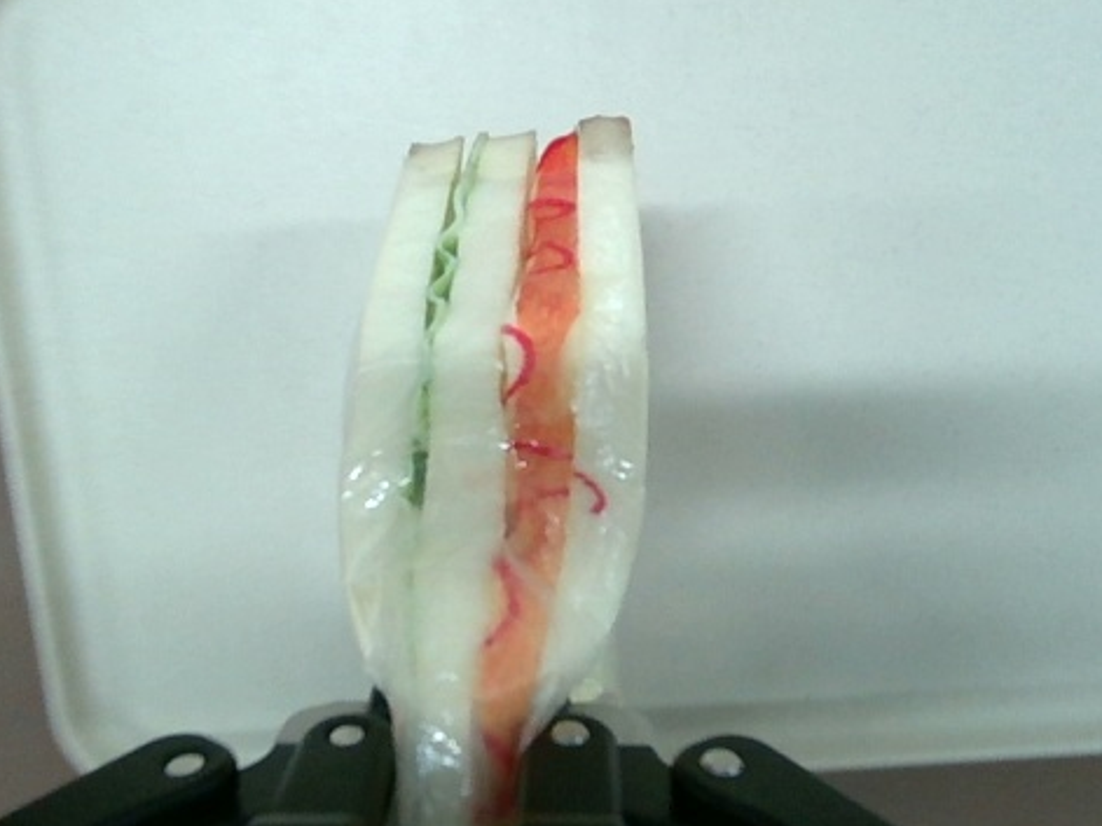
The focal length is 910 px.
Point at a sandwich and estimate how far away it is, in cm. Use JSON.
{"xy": [497, 478], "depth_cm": 13.6}
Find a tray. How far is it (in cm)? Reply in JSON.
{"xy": [969, 267], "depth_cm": 27.0}
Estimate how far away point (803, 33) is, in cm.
26.1
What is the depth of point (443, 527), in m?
0.133
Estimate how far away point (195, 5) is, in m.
0.262
